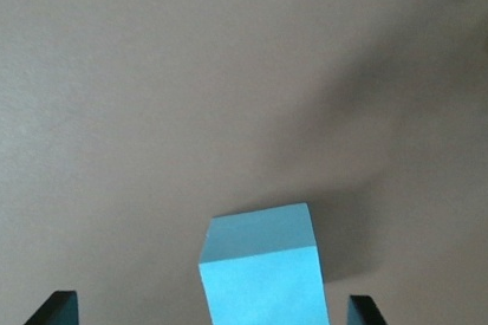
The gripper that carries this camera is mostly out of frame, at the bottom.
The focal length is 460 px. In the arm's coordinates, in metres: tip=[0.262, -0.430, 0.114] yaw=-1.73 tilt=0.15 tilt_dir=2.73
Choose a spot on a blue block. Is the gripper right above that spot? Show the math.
Blue block: pixel (260, 274)
Going straight down, the gripper lands at: (233, 198)
Gap right in the image ≈ 0.016 m
Gap up in the image ≈ -0.021 m
Image right, in the arm's axes = (cos(yaw), sin(yaw)) = (cos(-1.73), sin(-1.73)) = (-0.159, -0.987)
Image up, in the arm's axes = (-sin(yaw), cos(yaw)) = (0.987, -0.159)
Move = gap right × image right + gap up × image up = 0.016 × (-0.159, -0.987) + (-0.021) × (0.987, -0.159) = (-0.023, -0.012) m
New position = tip + move = (0.262, -0.430) + (-0.023, -0.012) = (0.239, -0.442) m
Length of the move = √((-0.023)² + (-0.012)²) = 0.026 m
Lined up (within 0.02 m)? 0.026 ≥ 0.02, so no
